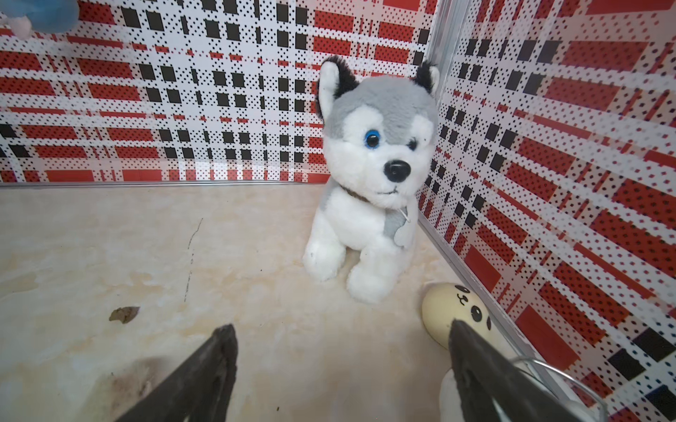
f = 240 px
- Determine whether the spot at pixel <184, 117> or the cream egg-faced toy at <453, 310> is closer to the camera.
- the cream egg-faced toy at <453, 310>
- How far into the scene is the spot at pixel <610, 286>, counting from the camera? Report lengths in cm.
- around 24.1 centimeters
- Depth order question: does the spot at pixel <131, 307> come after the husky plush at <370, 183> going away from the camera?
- yes
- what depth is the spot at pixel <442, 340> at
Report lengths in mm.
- around 246 millimeters
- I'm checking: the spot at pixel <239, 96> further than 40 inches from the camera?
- no
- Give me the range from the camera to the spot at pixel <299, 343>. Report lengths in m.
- around 0.236 meters
